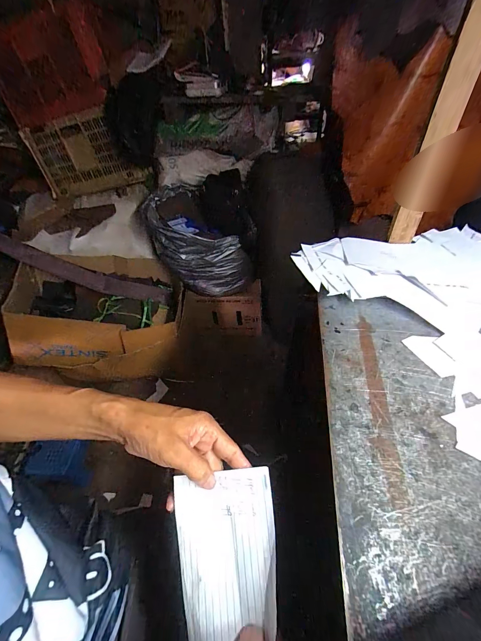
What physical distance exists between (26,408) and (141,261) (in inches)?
48.52

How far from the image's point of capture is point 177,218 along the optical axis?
126.1cm

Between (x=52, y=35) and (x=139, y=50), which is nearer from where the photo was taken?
(x=52, y=35)

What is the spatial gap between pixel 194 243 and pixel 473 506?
107.4cm

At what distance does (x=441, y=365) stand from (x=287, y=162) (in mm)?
1205

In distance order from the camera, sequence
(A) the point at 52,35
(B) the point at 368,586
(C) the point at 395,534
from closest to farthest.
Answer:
(B) the point at 368,586 < (C) the point at 395,534 < (A) the point at 52,35

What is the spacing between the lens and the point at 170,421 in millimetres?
286

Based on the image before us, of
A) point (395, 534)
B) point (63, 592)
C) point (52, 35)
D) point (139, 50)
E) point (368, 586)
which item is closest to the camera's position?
point (368, 586)

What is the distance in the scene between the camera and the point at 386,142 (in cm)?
92.5

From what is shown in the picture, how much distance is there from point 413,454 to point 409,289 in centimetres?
21.9

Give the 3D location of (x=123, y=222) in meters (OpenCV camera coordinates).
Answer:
(-0.563, -0.468, 1.407)

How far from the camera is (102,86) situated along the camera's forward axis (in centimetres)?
115.3

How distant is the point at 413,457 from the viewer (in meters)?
0.263

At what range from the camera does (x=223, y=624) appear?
9.56 inches

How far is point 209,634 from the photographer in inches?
9.50

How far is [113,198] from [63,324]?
2.343 feet

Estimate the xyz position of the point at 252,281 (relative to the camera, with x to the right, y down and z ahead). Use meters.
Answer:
(0.053, -0.179, 1.354)

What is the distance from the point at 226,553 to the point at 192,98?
54.77 inches

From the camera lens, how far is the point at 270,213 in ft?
4.339

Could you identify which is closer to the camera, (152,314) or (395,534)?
(395,534)

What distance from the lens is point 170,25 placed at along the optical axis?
51.52 inches

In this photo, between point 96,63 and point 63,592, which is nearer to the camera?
point 63,592

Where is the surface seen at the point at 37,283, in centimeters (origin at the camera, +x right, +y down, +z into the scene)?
(-91.2, -16.8, 131.7)
